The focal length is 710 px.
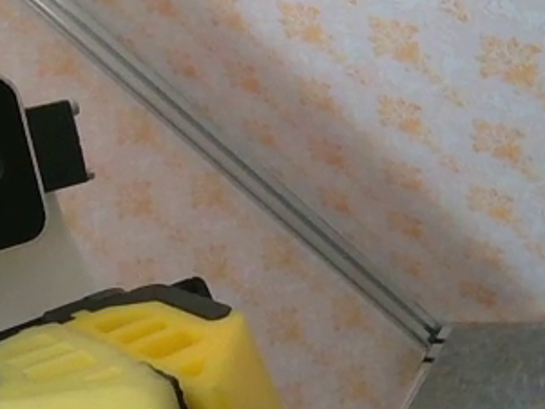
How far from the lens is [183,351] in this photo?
0.12 meters

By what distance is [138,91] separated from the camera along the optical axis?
2.797 feet

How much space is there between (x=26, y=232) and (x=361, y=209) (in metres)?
0.69

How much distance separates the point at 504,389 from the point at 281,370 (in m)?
0.27

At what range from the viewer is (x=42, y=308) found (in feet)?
0.57

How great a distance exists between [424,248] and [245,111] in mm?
260

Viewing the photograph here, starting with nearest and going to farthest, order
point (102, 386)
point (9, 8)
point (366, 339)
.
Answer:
point (102, 386) → point (9, 8) → point (366, 339)

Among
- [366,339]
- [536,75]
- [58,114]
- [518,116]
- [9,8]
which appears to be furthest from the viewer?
[366,339]

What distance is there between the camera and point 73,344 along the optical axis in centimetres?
12.3

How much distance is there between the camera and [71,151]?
18.6 cm

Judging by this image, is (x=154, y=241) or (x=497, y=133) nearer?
(x=497, y=133)

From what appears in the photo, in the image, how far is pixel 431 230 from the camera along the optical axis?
780 millimetres

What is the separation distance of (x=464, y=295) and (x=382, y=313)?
13.3cm

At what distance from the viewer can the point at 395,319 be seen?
0.95 metres

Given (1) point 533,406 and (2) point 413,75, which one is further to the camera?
(1) point 533,406

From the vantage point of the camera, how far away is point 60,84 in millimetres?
832

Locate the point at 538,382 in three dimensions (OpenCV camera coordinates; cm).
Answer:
(26.0, 17.5, 70.5)

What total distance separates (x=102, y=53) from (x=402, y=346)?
1.780 ft

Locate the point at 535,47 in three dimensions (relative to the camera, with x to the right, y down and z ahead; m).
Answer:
(0.183, -0.109, 0.501)

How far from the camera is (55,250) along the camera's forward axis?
174 millimetres

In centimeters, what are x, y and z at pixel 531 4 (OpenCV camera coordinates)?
(17.0, -13.2, 47.3)

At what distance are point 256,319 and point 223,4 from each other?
0.40m

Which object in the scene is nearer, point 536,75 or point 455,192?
point 536,75
